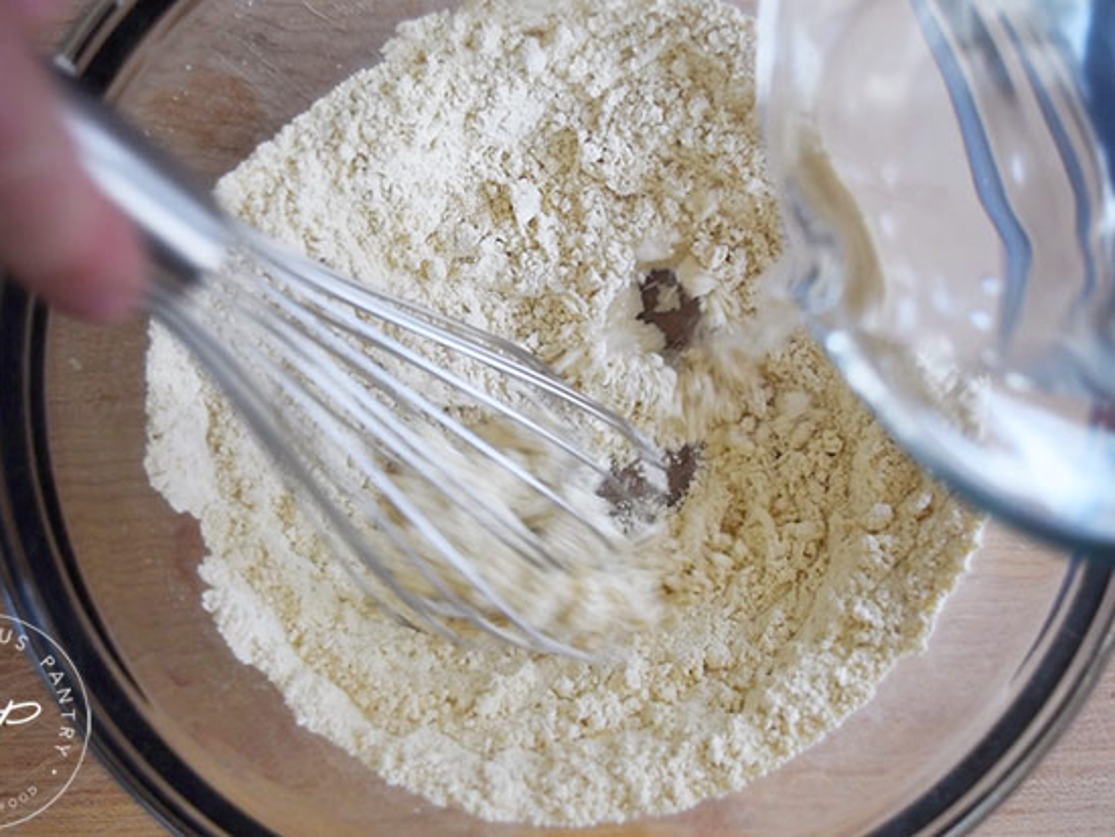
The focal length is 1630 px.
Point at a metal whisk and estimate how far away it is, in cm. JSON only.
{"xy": [400, 422], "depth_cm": 34.5}
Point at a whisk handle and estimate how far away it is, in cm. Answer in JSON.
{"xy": [146, 187], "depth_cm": 26.8}
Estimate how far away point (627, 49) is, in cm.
37.3
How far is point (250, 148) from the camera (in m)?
0.367
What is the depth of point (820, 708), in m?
0.351
